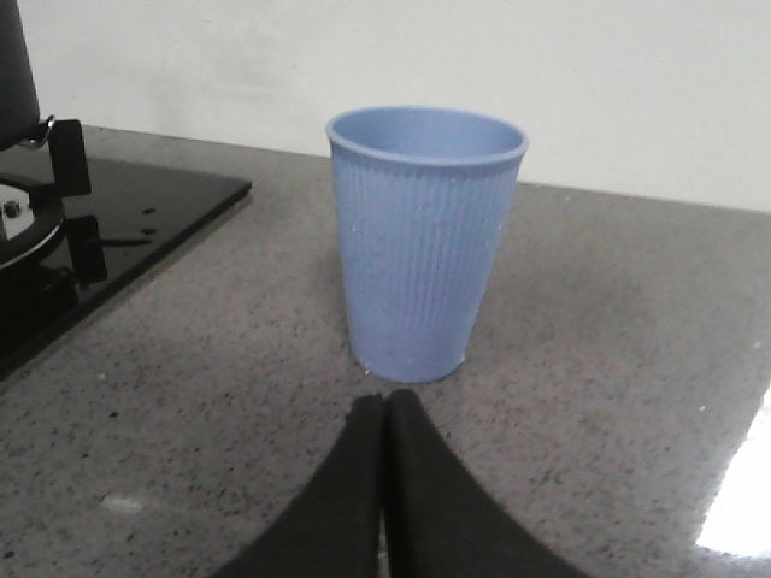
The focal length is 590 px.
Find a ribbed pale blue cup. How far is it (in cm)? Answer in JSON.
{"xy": [424, 175], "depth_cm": 20.6}
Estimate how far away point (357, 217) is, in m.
0.228
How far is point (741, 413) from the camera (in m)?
0.266
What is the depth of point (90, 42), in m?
0.562
